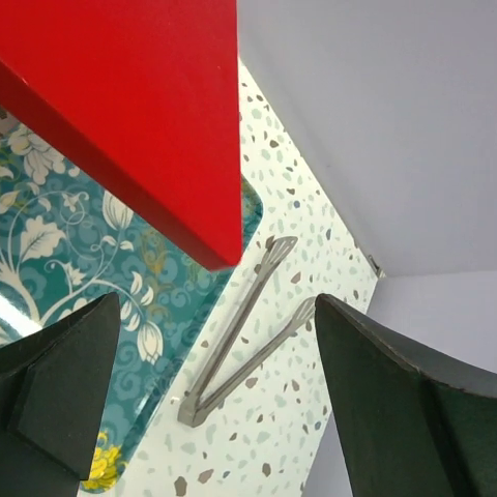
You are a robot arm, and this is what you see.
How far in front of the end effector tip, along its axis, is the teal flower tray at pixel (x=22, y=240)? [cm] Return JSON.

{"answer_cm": 15.0}

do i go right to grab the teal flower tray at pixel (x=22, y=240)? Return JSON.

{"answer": false}

